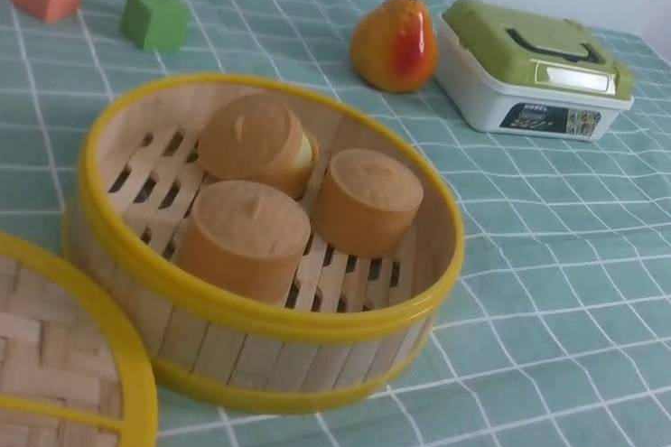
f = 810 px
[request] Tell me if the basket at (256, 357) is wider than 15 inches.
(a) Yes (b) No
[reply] (b) No
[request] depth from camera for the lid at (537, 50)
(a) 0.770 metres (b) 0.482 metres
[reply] (a) 0.770 metres
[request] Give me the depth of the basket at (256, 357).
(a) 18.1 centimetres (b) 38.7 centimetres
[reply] (b) 38.7 centimetres
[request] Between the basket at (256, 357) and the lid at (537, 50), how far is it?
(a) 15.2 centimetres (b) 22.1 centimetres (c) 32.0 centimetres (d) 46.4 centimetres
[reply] (d) 46.4 centimetres
